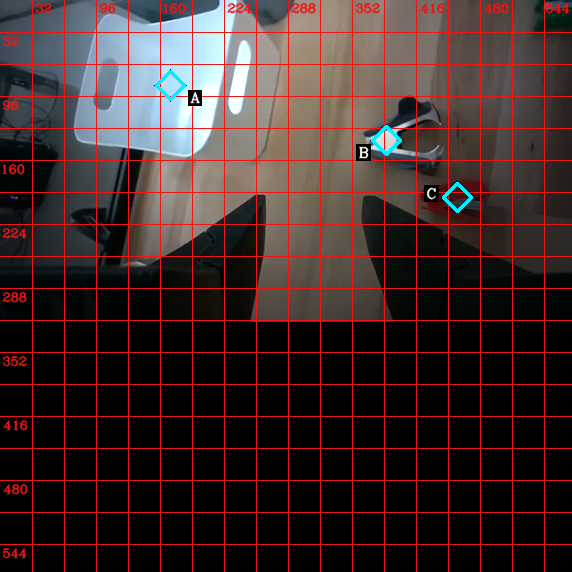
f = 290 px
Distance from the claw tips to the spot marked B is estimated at 12cm.
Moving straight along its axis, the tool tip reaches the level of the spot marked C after 7cm.
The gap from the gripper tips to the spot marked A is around 31cm.
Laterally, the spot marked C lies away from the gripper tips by 10cm right.
